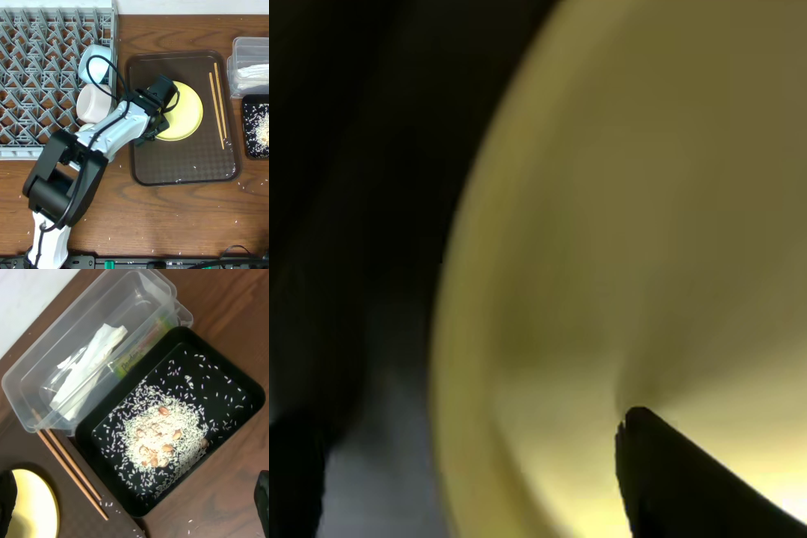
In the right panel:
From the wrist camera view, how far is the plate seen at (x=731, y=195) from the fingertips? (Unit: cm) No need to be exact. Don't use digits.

six centimetres

